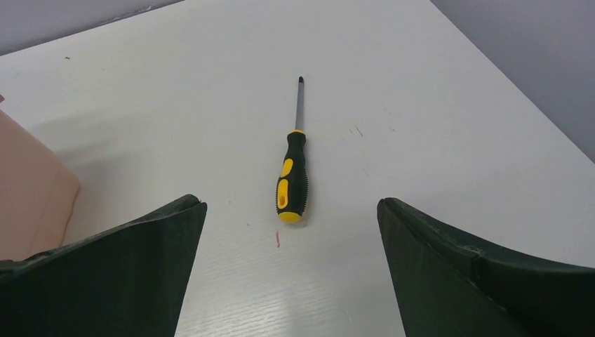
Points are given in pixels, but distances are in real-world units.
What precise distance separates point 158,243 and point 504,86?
0.381 meters

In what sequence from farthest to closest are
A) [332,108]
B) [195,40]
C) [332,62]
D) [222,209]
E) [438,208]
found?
[195,40]
[332,62]
[332,108]
[222,209]
[438,208]

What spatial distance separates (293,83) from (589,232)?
1.054 ft

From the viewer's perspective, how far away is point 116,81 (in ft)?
1.446

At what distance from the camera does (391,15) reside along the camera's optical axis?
0.429m

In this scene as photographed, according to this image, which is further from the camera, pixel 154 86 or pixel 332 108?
pixel 154 86

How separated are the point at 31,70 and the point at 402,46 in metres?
0.578

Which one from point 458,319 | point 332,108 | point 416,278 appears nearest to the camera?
point 458,319

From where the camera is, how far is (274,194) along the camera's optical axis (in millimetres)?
303

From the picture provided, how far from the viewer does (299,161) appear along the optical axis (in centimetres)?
29.2

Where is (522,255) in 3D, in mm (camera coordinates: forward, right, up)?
(81, 62, -24)

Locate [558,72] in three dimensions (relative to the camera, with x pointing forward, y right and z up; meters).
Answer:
(0.312, 0.275, 0.099)

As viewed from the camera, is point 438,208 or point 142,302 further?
point 438,208

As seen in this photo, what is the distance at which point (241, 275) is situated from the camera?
0.265 m

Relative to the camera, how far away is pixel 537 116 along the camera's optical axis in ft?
1.007

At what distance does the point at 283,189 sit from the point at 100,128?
280 mm

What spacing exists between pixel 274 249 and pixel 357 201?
8.9 cm

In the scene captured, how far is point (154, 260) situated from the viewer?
0.323 ft

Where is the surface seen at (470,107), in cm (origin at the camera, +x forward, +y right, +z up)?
(32.6, 19.0, 6.5)

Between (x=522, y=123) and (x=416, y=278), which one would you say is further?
(x=522, y=123)

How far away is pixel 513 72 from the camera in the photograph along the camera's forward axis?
14.45 inches

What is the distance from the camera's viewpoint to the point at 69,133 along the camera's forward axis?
1.300 ft

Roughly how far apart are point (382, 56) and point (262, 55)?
0.162 meters
